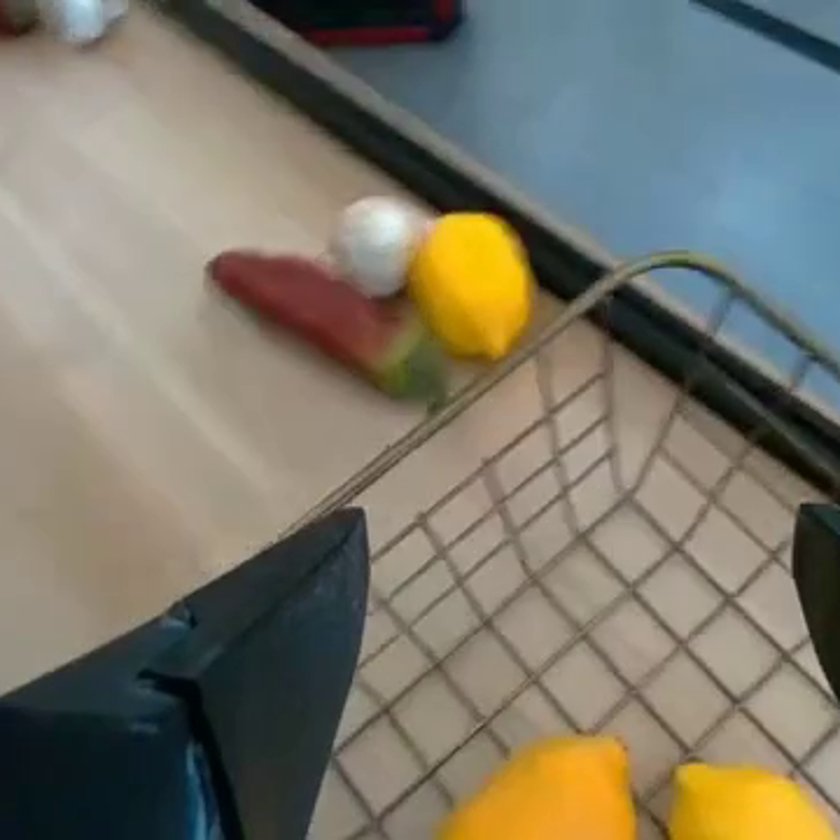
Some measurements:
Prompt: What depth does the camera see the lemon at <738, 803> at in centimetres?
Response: 23.1 cm

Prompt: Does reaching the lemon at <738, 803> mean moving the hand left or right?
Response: Right

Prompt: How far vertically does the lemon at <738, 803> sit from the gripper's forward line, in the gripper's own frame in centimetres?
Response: Down by 13.7 cm

